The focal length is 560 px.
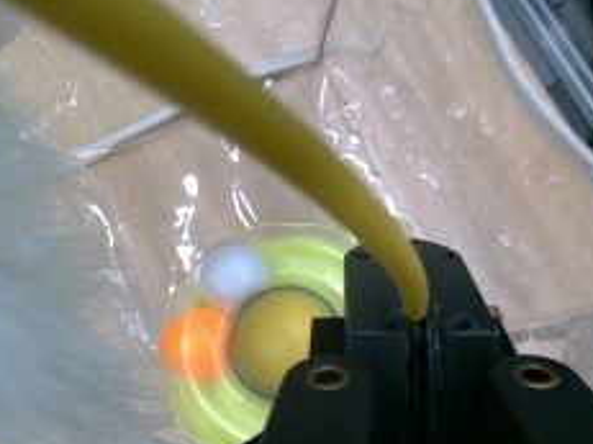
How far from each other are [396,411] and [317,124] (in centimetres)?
33.4

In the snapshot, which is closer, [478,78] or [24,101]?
[24,101]

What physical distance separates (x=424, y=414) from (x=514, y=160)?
1.214ft

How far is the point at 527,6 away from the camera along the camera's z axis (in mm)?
1241

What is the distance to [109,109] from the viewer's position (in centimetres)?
38.3

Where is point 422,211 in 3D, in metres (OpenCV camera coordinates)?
(0.090, -0.007, 0.392)

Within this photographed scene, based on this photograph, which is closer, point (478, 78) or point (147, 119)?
point (147, 119)

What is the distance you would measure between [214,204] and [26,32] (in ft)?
0.549

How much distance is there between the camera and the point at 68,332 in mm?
347

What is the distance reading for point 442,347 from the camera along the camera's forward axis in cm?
7.8

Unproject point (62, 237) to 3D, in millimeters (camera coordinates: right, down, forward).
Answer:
(-143, 10, 360)

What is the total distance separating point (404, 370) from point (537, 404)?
2.1cm

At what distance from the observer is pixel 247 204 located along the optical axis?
1.240 feet

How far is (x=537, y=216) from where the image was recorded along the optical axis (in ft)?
1.322

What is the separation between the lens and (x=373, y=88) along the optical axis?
41.0 cm

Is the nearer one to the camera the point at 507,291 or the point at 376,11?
the point at 507,291

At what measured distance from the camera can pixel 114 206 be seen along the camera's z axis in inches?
14.50

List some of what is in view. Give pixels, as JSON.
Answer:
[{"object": "disc", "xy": [260, 334]}]
